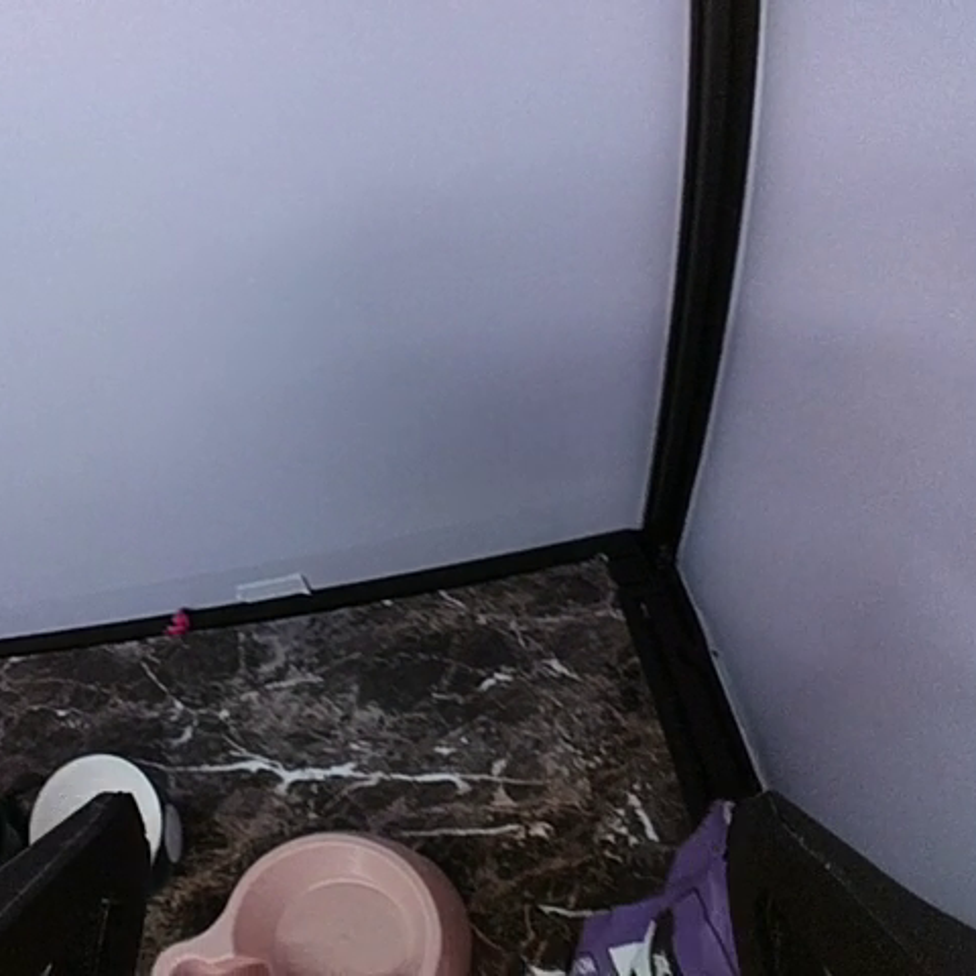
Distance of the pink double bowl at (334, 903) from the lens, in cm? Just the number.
40
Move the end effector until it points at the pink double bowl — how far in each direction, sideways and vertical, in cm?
left: 7, down: 33
